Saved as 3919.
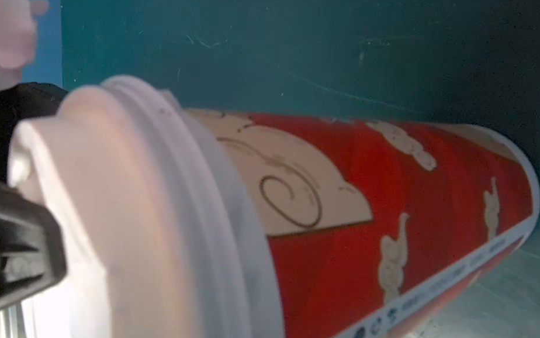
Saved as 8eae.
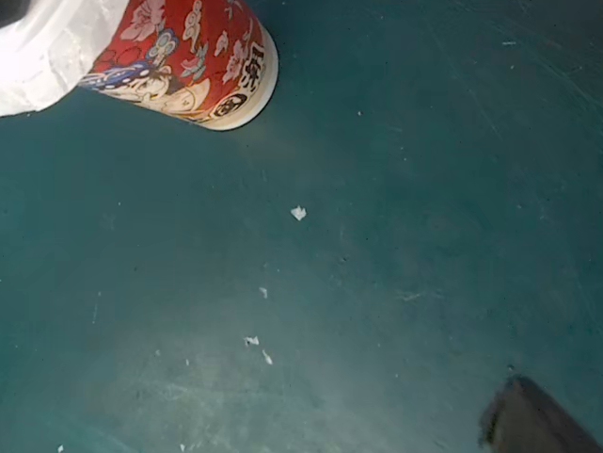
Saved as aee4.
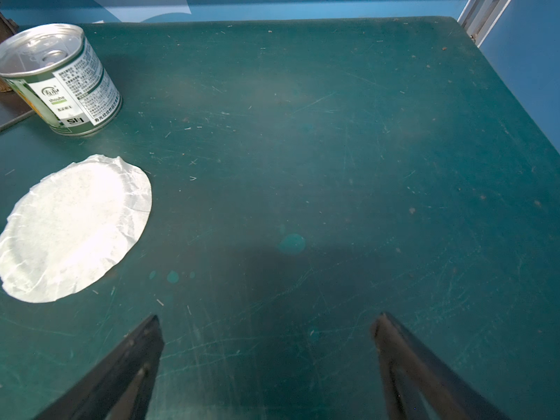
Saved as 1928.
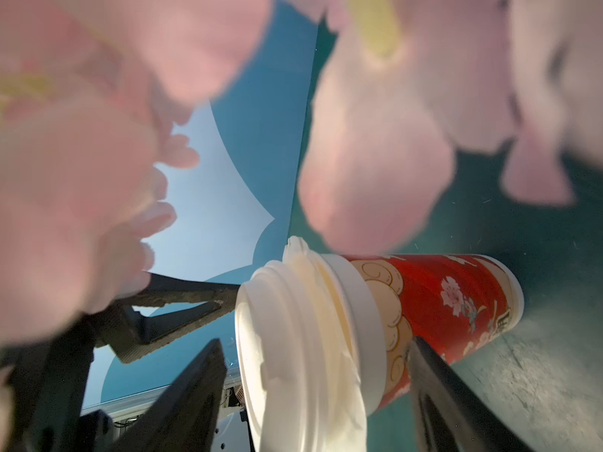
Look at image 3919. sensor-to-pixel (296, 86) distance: 260 mm
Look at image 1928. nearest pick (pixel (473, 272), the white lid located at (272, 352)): the white lid located at (272, 352)
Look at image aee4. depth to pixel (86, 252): 164 mm
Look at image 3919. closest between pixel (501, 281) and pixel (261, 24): pixel (501, 281)
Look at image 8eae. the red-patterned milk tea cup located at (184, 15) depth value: 215 mm
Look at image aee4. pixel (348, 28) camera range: 343 mm
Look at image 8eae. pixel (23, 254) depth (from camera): 364 mm
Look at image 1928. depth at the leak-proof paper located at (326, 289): 112 mm
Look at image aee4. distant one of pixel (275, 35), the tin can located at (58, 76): pixel (275, 35)
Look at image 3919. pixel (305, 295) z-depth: 76 mm
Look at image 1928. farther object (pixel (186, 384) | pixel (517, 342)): pixel (517, 342)
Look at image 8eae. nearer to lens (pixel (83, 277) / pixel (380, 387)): pixel (380, 387)
